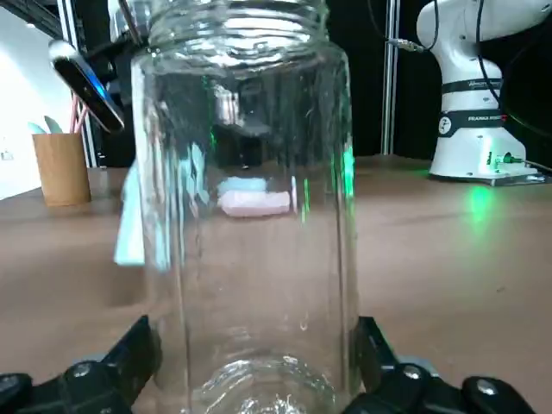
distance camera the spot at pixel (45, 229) About 18.5 inches from the camera.
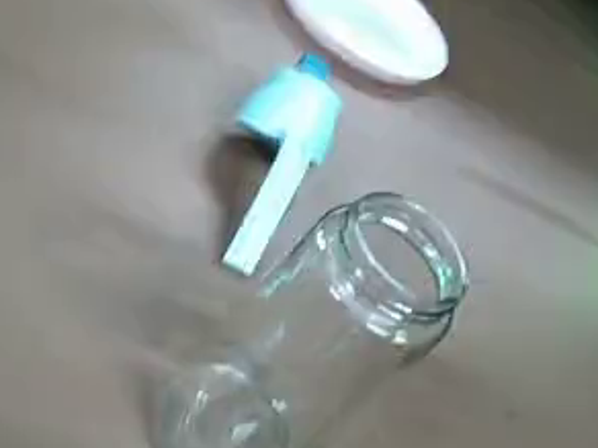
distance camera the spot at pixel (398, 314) About 11.9 inches from the camera.
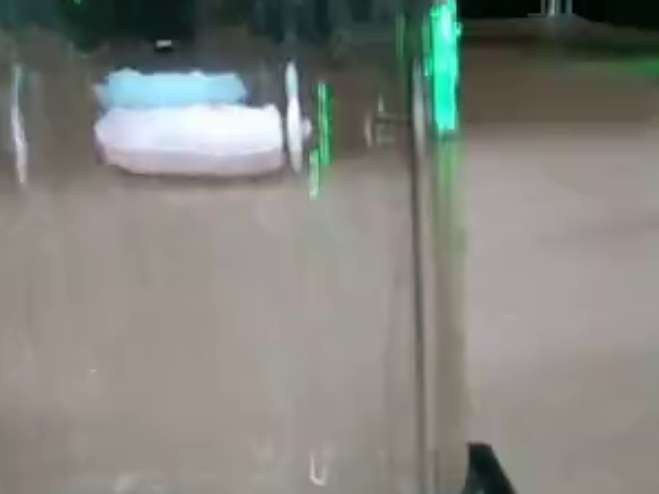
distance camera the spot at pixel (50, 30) About 4.0 inches from the camera.
